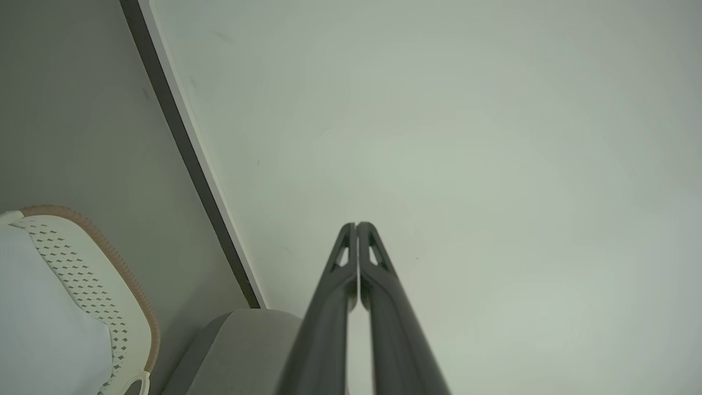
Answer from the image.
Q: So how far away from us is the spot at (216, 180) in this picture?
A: The camera is separated from the spot at (216, 180) by 72.6 cm.
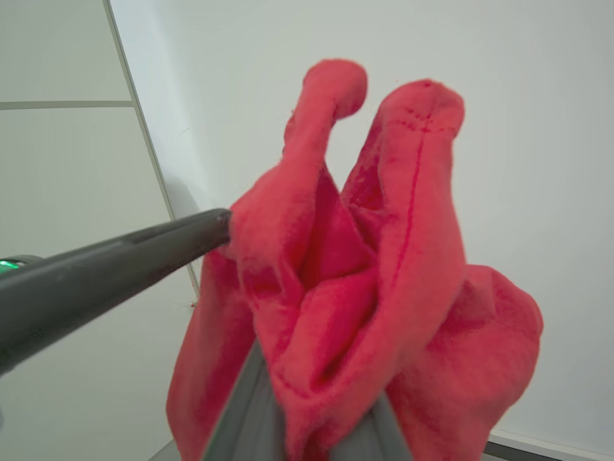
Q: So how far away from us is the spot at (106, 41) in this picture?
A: The camera is separated from the spot at (106, 41) by 55.8 cm.
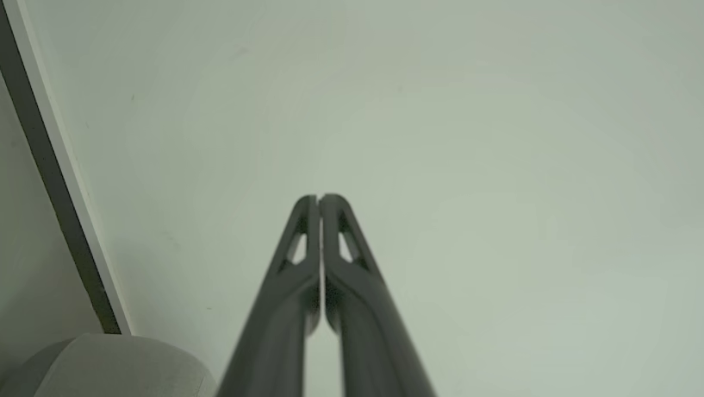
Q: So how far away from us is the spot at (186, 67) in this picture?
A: The camera is separated from the spot at (186, 67) by 60.9 cm.
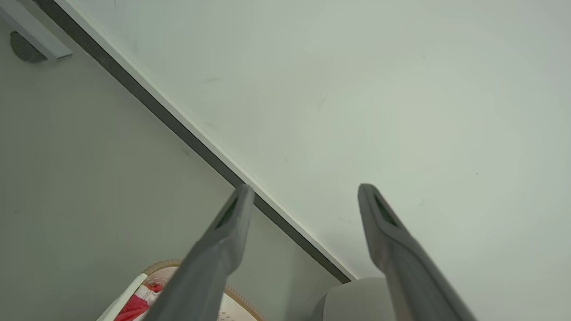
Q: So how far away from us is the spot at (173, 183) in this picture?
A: The camera is separated from the spot at (173, 183) by 66.2 cm.
